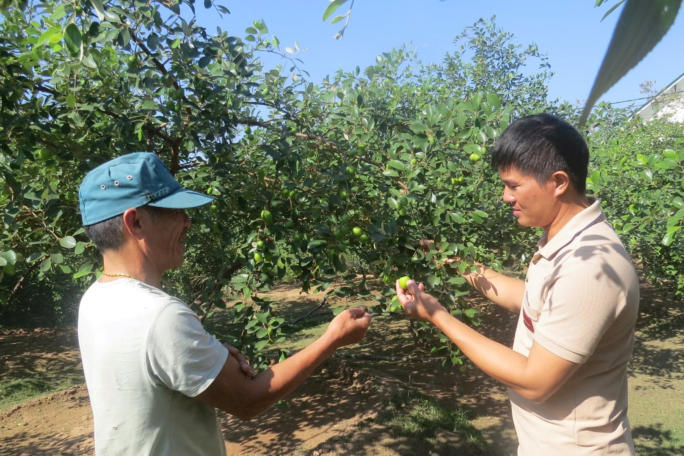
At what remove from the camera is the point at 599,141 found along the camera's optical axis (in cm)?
892

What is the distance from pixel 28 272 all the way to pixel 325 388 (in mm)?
3702

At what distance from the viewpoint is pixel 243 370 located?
1.36 meters

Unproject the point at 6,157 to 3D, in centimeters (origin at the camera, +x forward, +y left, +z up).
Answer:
(241, 162, 34)

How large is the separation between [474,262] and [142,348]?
193 cm

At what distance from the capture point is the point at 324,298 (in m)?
2.85

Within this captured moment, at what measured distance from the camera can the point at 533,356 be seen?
1.38 m

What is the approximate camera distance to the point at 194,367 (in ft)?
3.91

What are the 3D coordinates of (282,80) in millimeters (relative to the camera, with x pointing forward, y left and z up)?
(3307, 389, 956)

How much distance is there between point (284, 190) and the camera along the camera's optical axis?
2699 millimetres

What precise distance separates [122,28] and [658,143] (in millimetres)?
11647

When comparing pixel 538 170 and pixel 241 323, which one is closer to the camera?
pixel 538 170

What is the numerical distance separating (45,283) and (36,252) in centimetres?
837

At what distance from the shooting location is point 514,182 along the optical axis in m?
1.58

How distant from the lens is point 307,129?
3283 millimetres

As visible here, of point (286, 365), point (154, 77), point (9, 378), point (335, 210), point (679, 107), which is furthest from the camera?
point (679, 107)

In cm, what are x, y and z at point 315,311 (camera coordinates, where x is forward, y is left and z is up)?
(368, 19, -61)

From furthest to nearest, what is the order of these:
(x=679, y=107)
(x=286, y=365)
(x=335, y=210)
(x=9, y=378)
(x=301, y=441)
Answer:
(x=679, y=107) → (x=9, y=378) → (x=301, y=441) → (x=335, y=210) → (x=286, y=365)

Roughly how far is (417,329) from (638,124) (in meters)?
7.09

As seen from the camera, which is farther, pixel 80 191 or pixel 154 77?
pixel 154 77

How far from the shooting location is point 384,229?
7.84 ft

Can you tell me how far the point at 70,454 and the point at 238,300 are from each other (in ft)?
10.7

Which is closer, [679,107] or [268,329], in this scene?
[268,329]
